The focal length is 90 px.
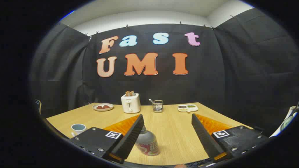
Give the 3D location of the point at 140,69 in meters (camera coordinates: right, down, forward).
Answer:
(-0.099, -0.175, 1.006)

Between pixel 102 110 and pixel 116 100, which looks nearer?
pixel 102 110

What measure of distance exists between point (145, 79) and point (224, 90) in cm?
95.3

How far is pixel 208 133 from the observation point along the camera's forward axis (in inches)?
2.86

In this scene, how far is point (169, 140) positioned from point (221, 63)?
3.603 feet

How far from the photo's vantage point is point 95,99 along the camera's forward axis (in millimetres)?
1114

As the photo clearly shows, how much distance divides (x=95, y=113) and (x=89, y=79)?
649mm

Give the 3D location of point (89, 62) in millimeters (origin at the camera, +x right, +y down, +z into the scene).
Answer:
(-892, -328, 1105)

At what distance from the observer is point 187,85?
0.935m

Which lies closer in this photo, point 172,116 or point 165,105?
point 172,116

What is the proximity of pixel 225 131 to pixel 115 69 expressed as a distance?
113.2cm

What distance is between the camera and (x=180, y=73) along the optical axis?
94.4 centimetres

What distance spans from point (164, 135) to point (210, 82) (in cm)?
84.3

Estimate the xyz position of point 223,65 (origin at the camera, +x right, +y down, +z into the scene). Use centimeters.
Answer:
(88.9, -24.8, 84.9)

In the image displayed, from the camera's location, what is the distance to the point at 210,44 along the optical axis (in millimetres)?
874

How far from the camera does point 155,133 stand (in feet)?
1.367

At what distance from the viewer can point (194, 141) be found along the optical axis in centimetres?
29.8

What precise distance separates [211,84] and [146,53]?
83.2 cm

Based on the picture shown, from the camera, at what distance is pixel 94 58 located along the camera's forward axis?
3.605 feet

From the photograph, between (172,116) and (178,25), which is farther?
(178,25)

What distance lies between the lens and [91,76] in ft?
3.630
